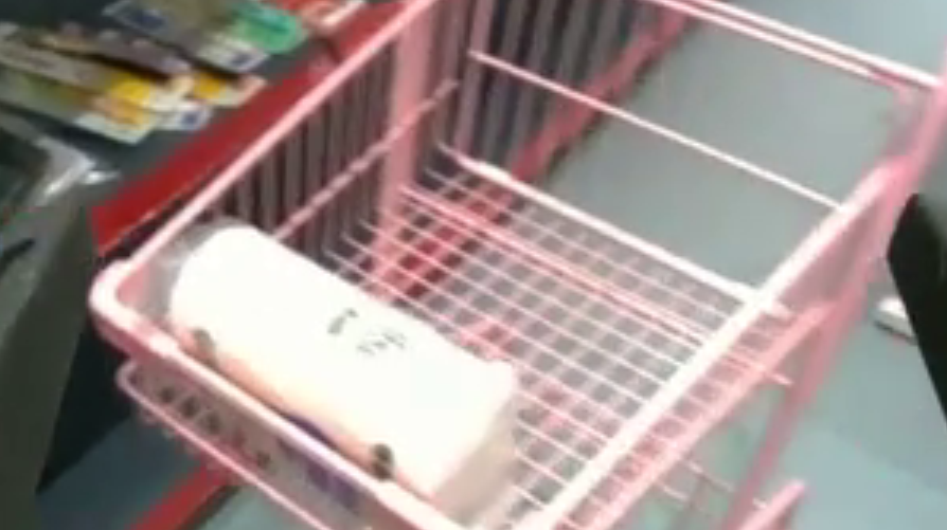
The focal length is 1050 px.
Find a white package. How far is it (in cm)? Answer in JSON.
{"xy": [344, 360], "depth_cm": 54.2}
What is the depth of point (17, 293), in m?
0.11
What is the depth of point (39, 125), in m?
1.06
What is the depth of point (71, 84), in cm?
110.3
